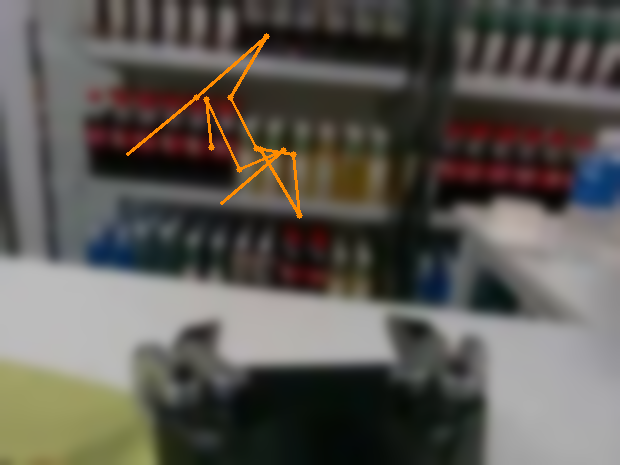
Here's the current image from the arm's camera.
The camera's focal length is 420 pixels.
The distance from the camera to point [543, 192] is 1.174 meters.
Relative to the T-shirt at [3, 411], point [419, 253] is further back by 0.861 meters.
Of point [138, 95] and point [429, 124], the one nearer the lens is point [429, 124].
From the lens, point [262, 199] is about 1.147 meters away.
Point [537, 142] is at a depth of 1.177 meters.
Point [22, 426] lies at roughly 0.235 meters from the camera.
